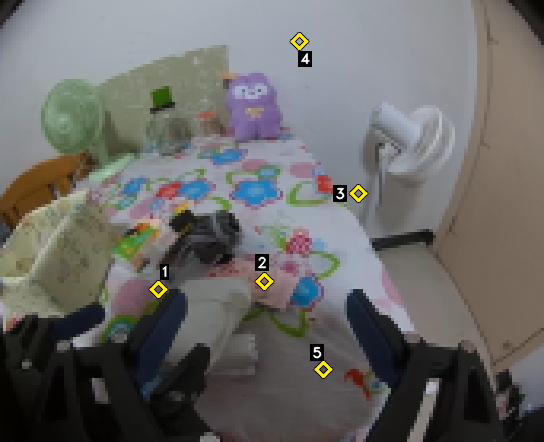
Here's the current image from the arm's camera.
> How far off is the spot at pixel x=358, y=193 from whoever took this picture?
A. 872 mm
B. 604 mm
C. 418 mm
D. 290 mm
A.
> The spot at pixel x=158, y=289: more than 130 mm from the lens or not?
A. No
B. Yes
B.
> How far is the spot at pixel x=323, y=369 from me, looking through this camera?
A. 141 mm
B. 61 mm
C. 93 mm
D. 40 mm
A.
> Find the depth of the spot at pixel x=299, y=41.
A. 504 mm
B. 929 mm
A.
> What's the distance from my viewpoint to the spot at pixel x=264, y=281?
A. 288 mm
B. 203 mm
B.
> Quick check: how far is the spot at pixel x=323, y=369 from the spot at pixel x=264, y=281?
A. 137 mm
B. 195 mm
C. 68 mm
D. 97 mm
D.
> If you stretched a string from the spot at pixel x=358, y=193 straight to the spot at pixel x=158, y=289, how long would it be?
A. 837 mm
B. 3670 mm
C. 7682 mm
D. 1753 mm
A.
